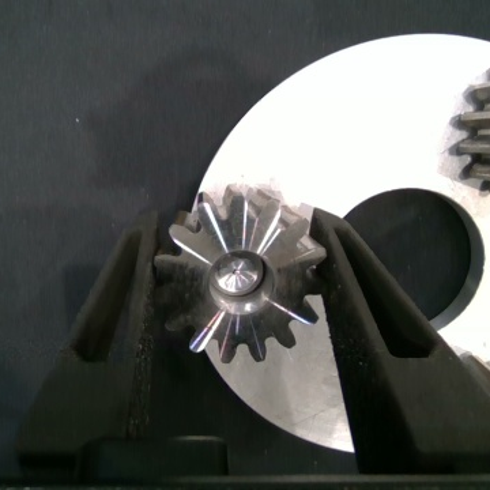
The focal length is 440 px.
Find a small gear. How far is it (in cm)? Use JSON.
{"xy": [236, 283], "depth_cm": 10.5}
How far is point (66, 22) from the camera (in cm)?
13.7
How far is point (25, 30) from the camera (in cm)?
13.9
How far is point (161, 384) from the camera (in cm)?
16.3
